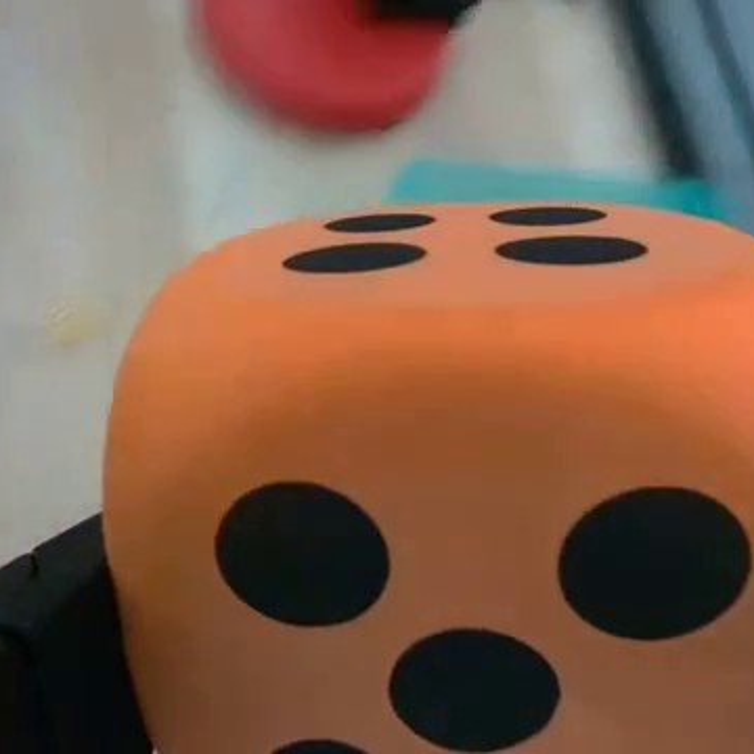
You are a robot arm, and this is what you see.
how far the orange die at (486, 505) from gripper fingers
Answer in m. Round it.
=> 0.05 meters
